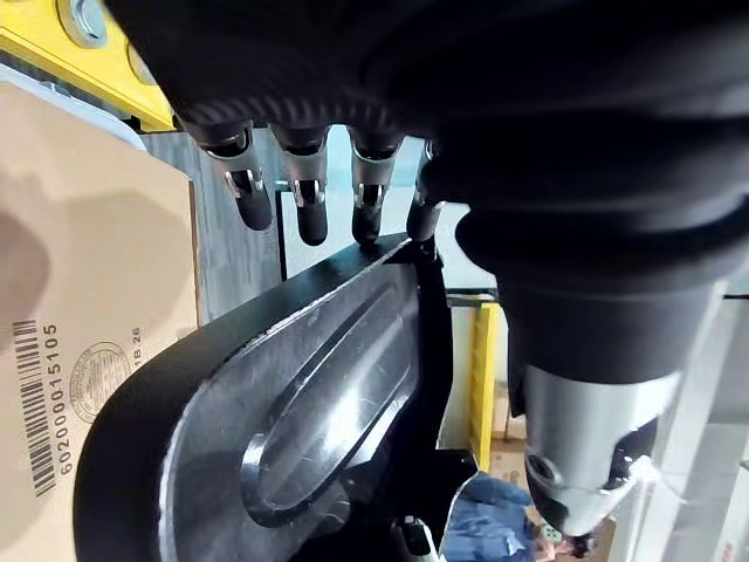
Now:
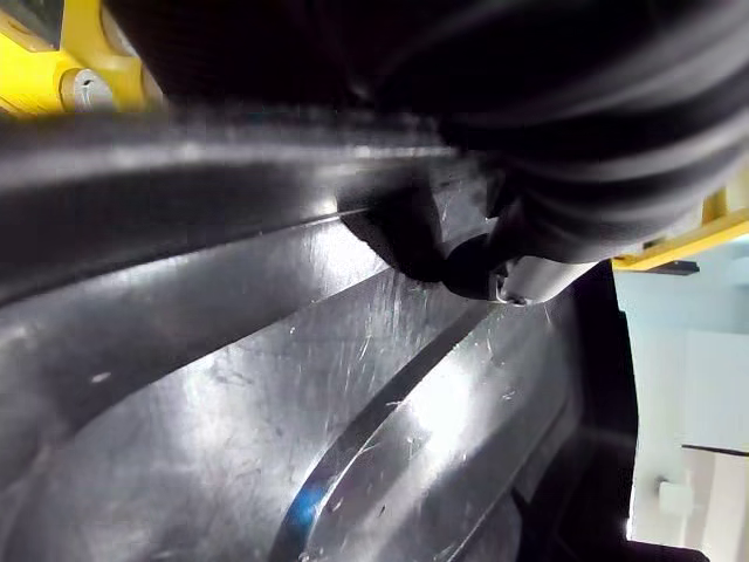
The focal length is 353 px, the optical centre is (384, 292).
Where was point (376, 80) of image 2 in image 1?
moved
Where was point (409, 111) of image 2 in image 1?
moved
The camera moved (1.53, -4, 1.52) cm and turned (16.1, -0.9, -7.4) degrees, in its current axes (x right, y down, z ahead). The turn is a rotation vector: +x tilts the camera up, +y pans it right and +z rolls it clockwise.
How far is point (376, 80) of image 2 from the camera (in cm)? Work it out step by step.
Match in image 1: it moved, so can't triangulate
Depth by eye ≈ 6.1 cm
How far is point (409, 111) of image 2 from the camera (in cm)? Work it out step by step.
Match in image 1: it moved, so can't triangulate
Depth by eye ≈ 6.6 cm
